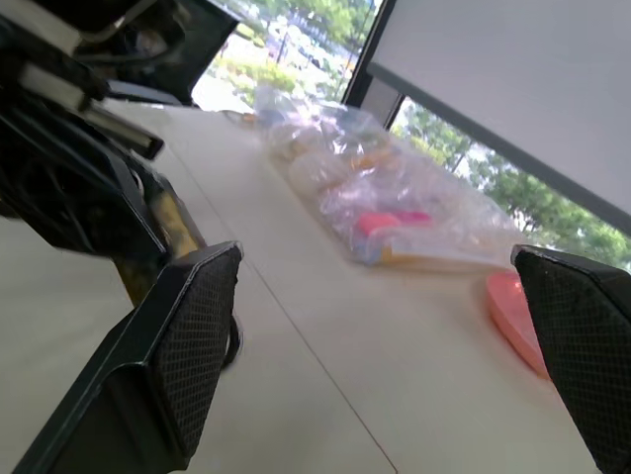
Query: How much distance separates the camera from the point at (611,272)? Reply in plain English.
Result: Estimated at 7.4 cm.
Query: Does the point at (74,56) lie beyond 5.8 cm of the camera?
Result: yes
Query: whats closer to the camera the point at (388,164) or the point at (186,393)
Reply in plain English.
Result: The point at (186,393) is closest.
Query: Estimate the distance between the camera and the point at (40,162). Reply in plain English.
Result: Somewhere near 9.4 cm.
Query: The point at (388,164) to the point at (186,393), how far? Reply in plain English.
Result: Roughly 48.5 cm.
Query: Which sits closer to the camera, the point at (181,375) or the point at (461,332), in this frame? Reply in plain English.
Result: The point at (181,375), it seems.
